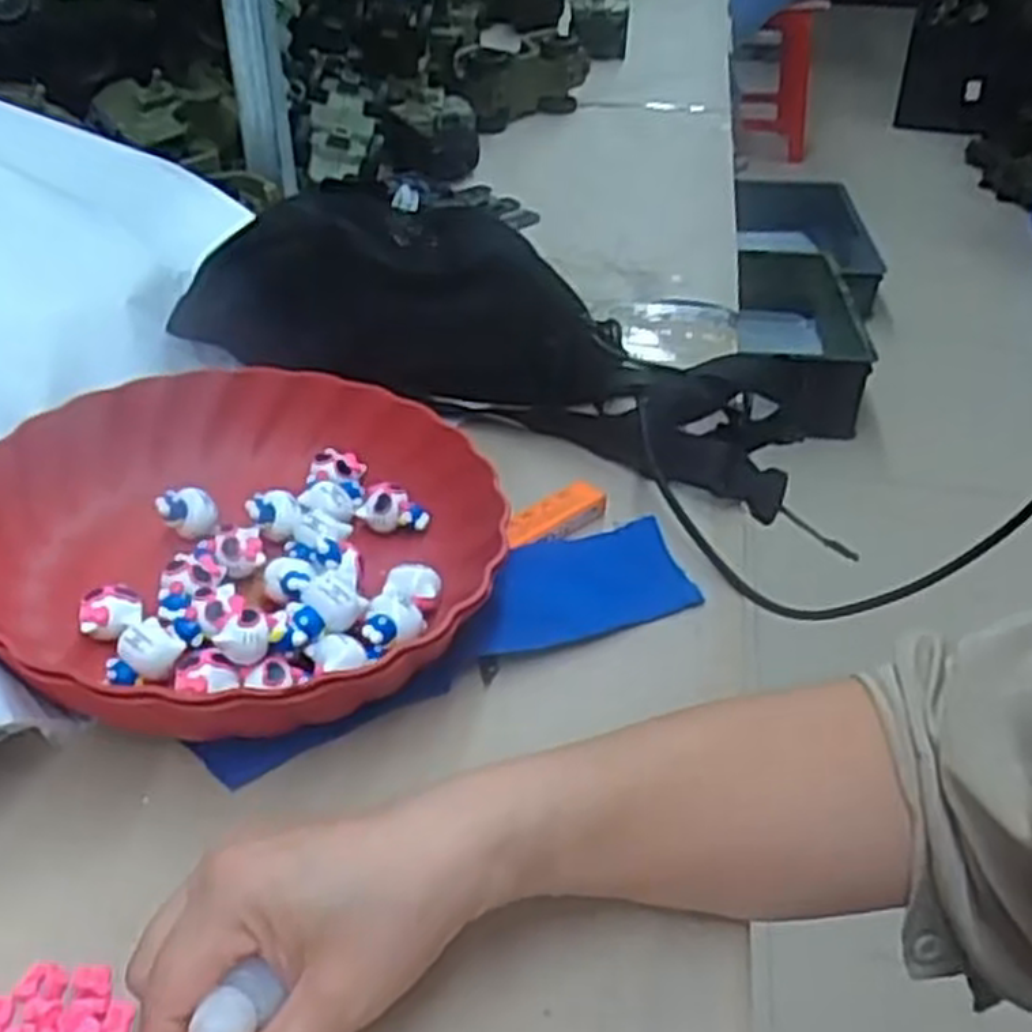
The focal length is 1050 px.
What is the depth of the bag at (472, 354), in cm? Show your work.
Edges: (220, 243), (815, 424)
True size ≈ 37.4 cm
Size in pixels = √((815 − 220)² + (424 − 243)²) = 622 px
Distance = focal length × true size ÷ size in pixels = 1050 × 37.4 ÷ 622 = 63.1 cm
